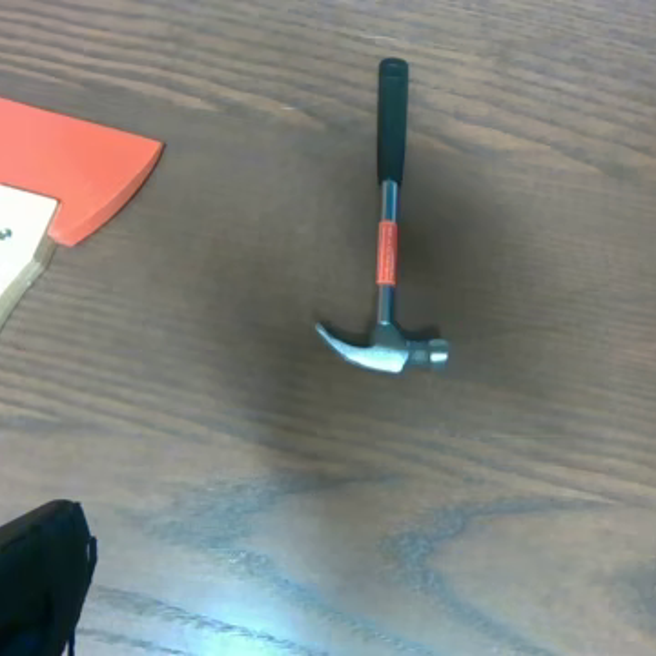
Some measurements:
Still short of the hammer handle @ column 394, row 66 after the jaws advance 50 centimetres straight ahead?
No

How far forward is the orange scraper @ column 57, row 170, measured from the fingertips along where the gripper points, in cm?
Ignoring sideways offset, the orange scraper @ column 57, row 170 is ahead of the fingertips along the gripper's axis by 23.6 centimetres.

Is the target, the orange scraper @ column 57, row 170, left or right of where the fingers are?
From the hand's current position, the orange scraper @ column 57, row 170 is to the left.

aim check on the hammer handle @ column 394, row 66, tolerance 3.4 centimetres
No

